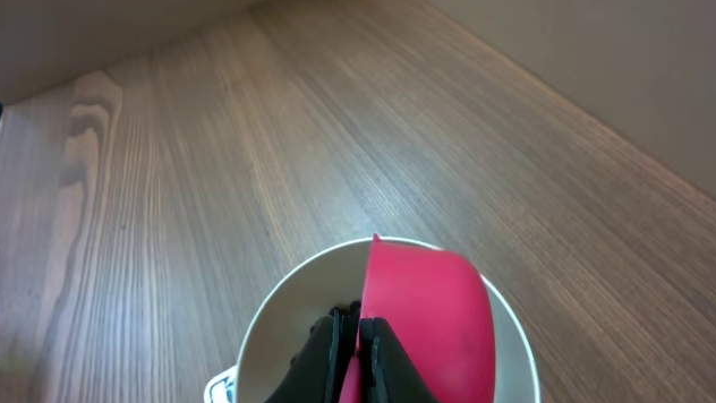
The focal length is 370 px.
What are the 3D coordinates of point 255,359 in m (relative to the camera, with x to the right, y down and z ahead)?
(-0.064, 0.099, 0.228)

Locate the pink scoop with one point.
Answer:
[433,315]

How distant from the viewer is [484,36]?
528 millimetres

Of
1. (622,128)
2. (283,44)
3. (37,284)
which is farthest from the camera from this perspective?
(283,44)

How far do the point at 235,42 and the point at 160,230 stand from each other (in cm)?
40.8

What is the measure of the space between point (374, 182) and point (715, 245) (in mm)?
304

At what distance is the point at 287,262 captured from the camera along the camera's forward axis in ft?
1.224

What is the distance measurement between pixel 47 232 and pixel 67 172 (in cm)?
11.1

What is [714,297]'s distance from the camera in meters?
0.283

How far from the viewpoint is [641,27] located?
1.048 ft

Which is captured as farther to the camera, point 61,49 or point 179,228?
point 61,49

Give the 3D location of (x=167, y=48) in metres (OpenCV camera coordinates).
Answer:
(-0.376, -0.303, 0.715)

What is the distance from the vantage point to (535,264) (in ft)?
1.064

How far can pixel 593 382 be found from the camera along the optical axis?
0.265m

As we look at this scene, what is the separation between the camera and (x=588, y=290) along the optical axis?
0.994 feet

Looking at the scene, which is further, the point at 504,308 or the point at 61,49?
the point at 61,49

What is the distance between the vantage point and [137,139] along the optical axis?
550 millimetres

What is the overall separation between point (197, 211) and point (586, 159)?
43.6 centimetres
